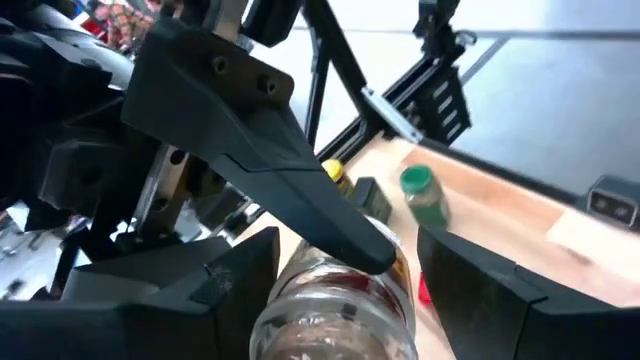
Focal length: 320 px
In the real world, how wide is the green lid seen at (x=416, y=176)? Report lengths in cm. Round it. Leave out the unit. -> 4
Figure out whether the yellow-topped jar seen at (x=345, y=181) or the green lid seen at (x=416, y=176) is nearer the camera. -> green lid
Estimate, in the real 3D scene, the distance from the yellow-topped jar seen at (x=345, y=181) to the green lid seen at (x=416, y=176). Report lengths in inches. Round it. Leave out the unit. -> 6
